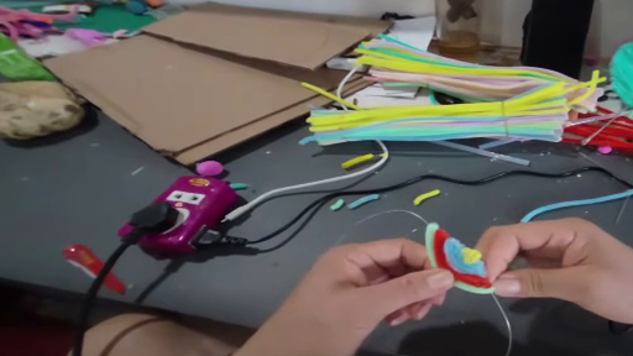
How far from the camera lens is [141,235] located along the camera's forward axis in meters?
0.427

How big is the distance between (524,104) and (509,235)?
28.4 centimetres

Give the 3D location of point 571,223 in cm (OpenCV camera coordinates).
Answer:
(14.6, 3.5, 20.5)

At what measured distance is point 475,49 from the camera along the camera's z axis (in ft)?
1.864

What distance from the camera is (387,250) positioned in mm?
250

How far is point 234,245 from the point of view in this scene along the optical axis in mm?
429

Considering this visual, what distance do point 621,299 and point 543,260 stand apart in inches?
2.47

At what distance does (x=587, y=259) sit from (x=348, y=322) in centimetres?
14.1

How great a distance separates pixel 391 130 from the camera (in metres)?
0.473

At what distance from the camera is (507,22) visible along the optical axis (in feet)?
1.871

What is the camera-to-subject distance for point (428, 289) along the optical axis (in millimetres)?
220

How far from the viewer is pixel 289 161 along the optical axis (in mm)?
518

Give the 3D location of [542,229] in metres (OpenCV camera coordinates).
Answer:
(0.129, 0.040, 0.209)

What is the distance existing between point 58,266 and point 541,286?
44.7 centimetres

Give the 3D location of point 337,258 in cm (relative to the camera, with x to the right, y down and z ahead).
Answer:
(1.2, 6.4, 24.8)

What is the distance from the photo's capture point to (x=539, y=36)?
48.9 centimetres
